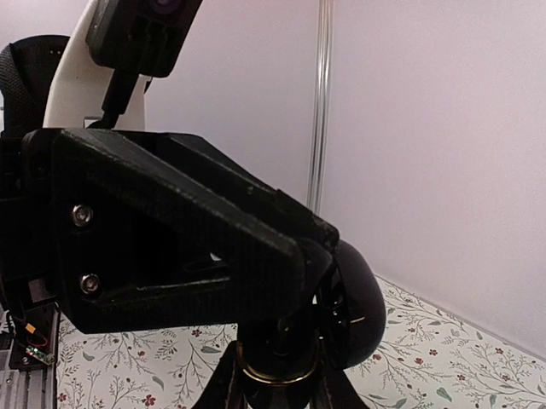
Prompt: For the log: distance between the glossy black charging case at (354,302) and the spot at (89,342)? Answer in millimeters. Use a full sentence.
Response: The Euclidean distance from the glossy black charging case at (354,302) to the spot at (89,342) measures 493 millimetres.

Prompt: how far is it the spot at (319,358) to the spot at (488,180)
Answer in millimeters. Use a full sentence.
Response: In the real scene, the spot at (319,358) and the spot at (488,180) are separated by 572 millimetres, point to point.

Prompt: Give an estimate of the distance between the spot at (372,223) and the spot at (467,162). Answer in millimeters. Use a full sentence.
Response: The distance of the spot at (372,223) from the spot at (467,162) is about 301 millimetres.

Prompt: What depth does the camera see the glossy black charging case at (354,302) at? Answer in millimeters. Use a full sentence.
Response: Along the camera's viewing axis, the glossy black charging case at (354,302) is 76 millimetres out.

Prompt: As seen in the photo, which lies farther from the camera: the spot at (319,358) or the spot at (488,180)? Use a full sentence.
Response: Of the spot at (319,358) and the spot at (488,180), the one farther from the camera is the spot at (488,180).

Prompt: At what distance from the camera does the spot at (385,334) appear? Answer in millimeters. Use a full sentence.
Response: Seen from the camera, the spot at (385,334) lies at a depth of 468 millimetres.

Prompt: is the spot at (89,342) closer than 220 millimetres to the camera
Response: No

